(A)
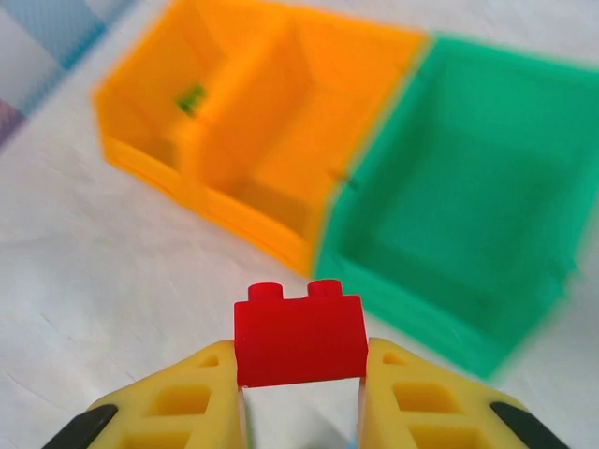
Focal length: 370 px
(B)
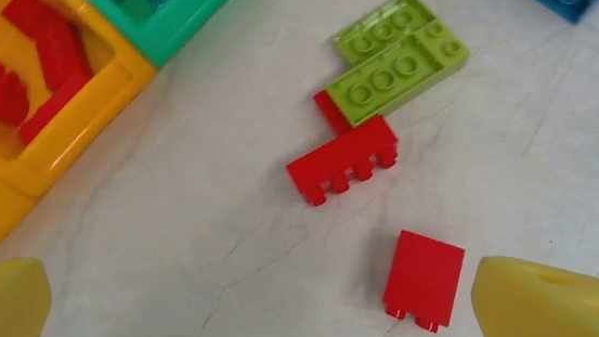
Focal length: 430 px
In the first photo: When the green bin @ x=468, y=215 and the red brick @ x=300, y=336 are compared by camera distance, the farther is the green bin.
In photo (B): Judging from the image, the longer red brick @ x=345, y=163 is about 62 mm long.
